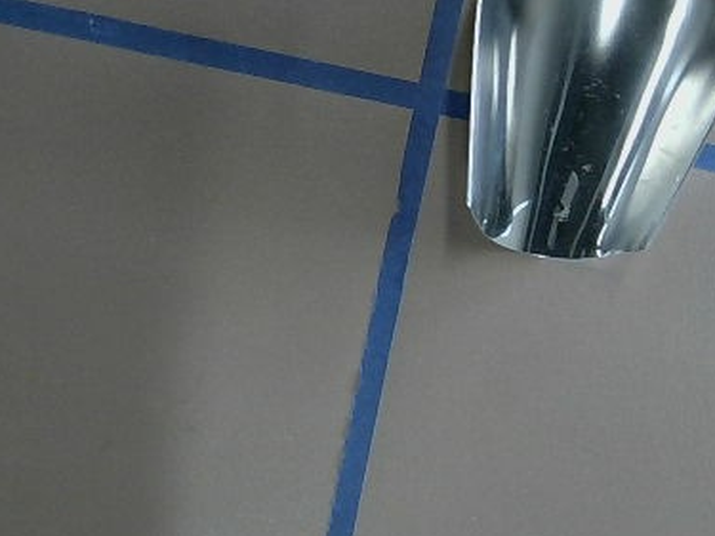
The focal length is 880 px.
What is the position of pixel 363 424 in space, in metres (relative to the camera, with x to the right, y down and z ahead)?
(0.002, 0.059, 0.335)

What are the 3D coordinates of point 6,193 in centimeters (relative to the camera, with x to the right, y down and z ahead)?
(-12.6, -2.7, 31.8)

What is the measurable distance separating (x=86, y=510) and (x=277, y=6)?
0.652 ft

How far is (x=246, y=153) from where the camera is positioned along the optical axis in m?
0.322

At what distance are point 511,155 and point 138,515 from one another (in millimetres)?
191

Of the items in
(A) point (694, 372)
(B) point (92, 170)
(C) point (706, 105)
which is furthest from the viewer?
(A) point (694, 372)

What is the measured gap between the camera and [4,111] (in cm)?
31.5

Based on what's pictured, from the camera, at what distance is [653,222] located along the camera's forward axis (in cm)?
31.1

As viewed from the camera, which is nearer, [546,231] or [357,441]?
[546,231]

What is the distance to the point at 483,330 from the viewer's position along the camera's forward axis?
0.334 m

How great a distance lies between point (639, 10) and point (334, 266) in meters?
0.138

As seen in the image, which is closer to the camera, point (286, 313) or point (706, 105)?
point (706, 105)

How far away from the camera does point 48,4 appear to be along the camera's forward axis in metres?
0.313

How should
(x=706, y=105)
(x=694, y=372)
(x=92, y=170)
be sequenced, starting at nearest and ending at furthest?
(x=706, y=105) < (x=92, y=170) < (x=694, y=372)

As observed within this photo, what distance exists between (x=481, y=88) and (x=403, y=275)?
0.074m

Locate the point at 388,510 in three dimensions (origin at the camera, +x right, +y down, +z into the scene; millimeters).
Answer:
(12, 92, 339)

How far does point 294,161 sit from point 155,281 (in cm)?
6.8

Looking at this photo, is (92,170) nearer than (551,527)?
Yes

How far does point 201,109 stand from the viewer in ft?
1.048

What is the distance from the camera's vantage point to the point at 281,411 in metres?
0.332

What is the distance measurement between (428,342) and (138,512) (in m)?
0.126

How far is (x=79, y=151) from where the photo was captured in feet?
1.044

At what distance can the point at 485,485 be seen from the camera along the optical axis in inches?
13.41
